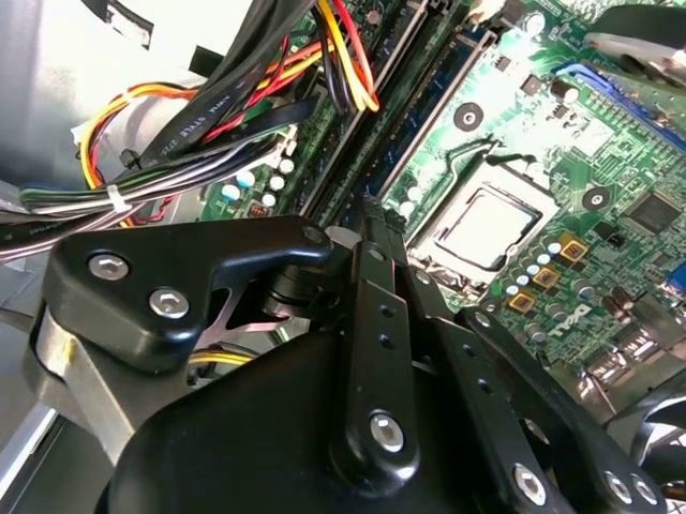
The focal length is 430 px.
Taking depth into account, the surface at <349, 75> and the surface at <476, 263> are 13.1 cm apart.
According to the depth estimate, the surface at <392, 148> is 16.7 cm from the camera.
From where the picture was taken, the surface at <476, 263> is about 20.6 cm away.
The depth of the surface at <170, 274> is 7.7 cm.
